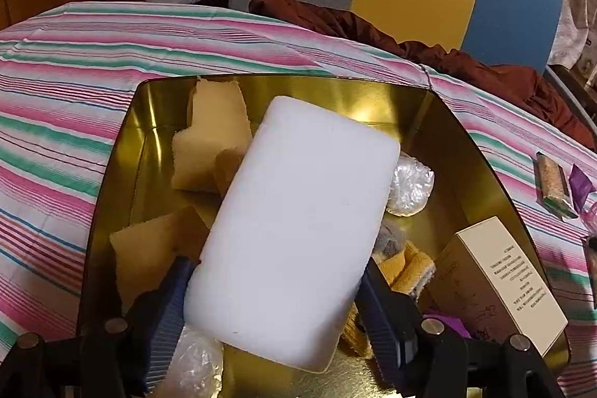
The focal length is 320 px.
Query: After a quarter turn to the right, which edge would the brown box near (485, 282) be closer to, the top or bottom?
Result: Bottom
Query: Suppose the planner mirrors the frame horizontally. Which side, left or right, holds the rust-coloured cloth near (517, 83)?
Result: Left
